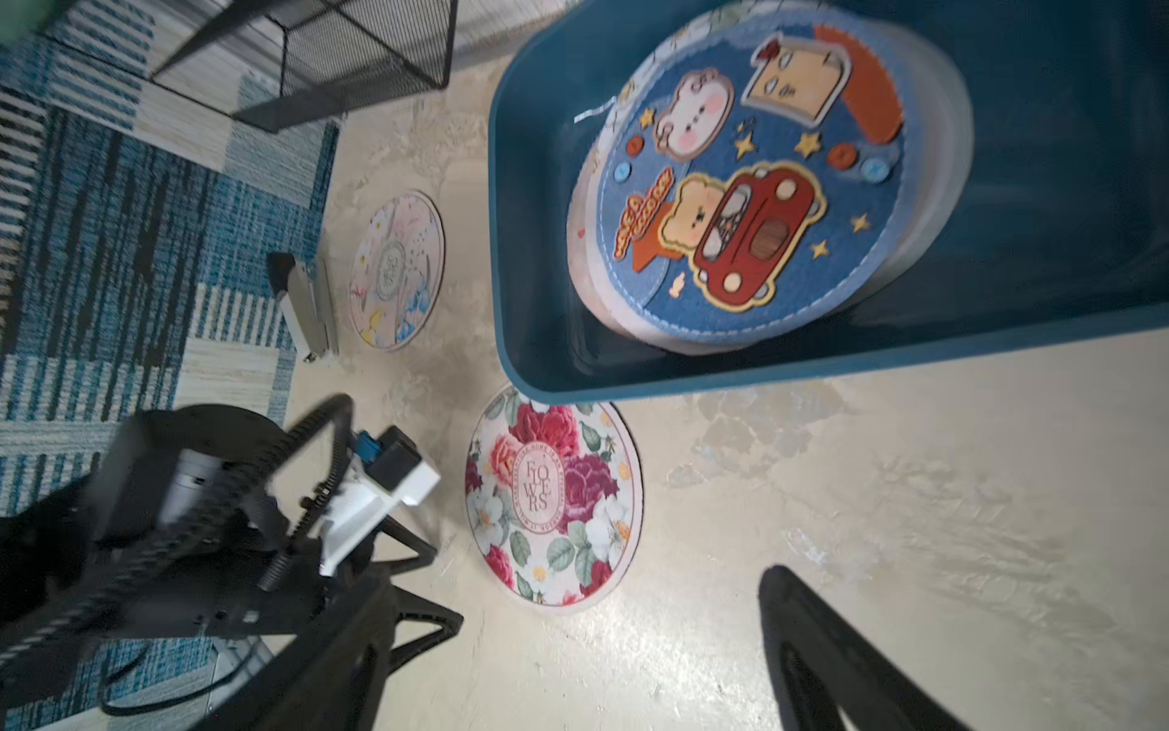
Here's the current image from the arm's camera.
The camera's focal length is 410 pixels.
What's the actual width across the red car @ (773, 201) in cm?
4.9
